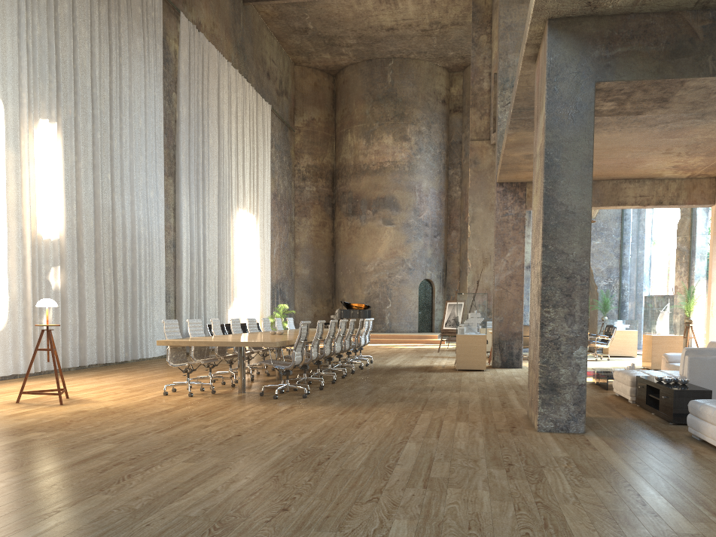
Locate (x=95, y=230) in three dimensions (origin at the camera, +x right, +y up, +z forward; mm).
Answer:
(-5183, 739, 13370)

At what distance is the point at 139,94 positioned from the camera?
15.4 m

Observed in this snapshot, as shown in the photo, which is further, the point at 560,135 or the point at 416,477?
the point at 560,135

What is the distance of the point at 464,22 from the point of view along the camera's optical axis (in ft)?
82.3

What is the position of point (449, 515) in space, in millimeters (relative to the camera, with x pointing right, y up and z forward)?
(509, -1371, 3542)

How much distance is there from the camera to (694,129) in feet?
32.8

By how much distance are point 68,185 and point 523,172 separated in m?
8.54

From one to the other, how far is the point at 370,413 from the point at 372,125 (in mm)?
22427

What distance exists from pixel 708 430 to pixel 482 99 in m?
17.1

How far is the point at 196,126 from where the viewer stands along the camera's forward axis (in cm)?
1852

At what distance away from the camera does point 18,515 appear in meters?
3.51

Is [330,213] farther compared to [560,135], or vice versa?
[330,213]

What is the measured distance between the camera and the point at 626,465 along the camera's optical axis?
478 centimetres

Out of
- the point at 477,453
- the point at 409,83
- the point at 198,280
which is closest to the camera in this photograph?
the point at 477,453

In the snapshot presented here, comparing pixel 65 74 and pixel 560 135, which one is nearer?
pixel 560 135

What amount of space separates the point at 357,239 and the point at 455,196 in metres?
4.82

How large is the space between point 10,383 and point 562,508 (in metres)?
9.26

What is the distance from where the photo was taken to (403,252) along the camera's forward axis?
91.6 feet

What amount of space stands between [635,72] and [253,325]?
8.31 meters

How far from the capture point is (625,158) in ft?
38.9

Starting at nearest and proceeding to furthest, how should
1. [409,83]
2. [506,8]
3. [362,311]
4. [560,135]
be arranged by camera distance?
1. [560,135]
2. [506,8]
3. [362,311]
4. [409,83]

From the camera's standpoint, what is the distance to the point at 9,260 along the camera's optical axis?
1083 centimetres

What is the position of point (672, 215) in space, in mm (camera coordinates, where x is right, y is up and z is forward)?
(9162, 1532, 19562)
